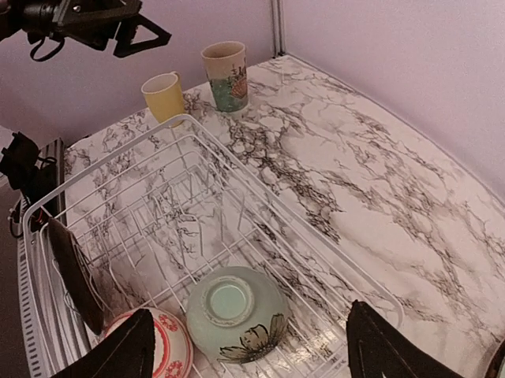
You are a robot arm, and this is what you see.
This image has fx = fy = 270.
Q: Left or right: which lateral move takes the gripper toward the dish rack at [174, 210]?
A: Left
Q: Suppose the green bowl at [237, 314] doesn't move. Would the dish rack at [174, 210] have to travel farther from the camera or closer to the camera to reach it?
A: Closer
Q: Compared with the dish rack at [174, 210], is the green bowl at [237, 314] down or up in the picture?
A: Down
